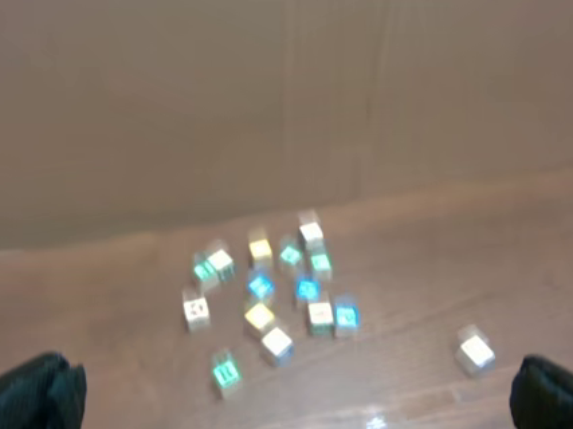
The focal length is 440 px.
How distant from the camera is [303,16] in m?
0.576

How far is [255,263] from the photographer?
680 millimetres

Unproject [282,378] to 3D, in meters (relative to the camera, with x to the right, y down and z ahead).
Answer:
(-0.006, 0.214, 0.563)

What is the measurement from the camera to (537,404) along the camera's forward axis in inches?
3.23

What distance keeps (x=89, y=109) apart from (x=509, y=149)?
2.434 feet

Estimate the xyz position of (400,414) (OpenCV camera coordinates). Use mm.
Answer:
(140, 247, 530)

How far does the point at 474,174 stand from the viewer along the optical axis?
0.868 metres

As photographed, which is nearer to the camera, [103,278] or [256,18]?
[256,18]

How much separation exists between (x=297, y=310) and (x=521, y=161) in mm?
566

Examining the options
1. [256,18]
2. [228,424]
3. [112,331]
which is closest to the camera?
[228,424]

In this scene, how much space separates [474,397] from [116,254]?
0.571 m

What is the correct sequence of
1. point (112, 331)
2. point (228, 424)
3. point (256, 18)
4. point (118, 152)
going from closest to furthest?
point (228, 424)
point (256, 18)
point (112, 331)
point (118, 152)

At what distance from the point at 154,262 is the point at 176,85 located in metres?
0.282

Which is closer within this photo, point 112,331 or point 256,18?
point 256,18

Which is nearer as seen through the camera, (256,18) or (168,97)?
(256,18)

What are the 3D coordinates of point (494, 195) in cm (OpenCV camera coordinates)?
(39.7, -3.7, 83.5)

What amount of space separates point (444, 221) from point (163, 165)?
49.5 cm

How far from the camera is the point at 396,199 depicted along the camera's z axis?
0.823 meters

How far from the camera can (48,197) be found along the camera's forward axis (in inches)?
27.06

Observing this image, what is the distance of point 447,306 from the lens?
0.647 metres

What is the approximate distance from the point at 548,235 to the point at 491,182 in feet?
0.501

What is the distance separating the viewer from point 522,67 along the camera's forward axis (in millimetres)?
720

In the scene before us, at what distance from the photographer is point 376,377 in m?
0.565
